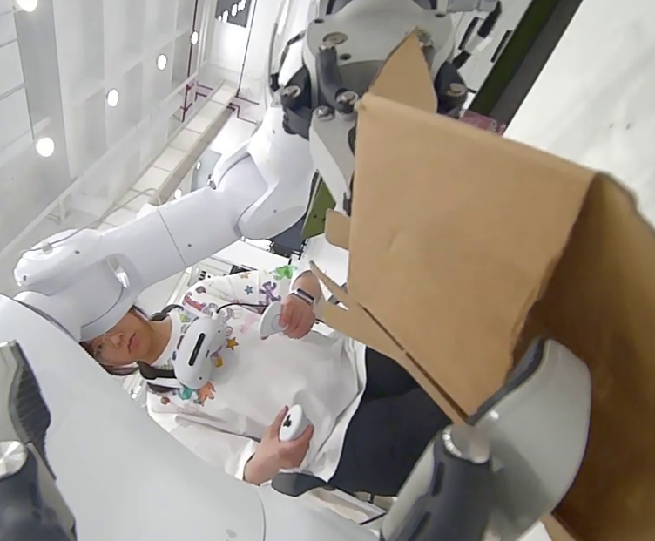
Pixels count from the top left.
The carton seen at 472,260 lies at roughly 0.4 feet from the camera.
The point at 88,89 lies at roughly 15.9 feet from the camera.
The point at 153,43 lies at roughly 18.5 feet from the camera.
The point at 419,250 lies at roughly 0.4 feet from the camera.
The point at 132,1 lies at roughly 16.4 feet from the camera.
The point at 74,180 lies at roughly 16.8 feet from the camera.
